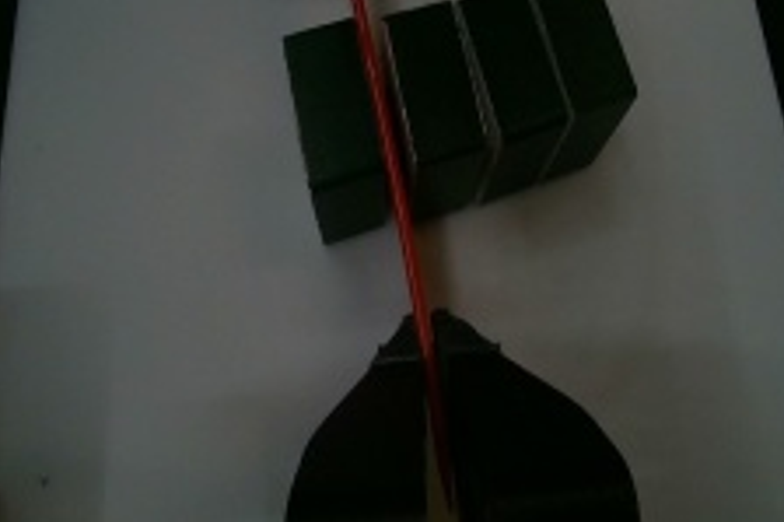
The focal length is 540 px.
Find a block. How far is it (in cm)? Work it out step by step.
Pixel: (337, 124)
Opposite edges: (303, 138), (372, 124)
Apparent span = sqrt((372 - 303)**2 + (138 - 124)**2) = 70 px
Real span ~ 1.8 cm
Distance from the camera = focal length * real span / apparent span = 540 * 1.8 / 70 = 13.9 cm
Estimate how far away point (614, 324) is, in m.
0.167
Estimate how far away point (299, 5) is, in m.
0.183
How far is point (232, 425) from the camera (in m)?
0.152
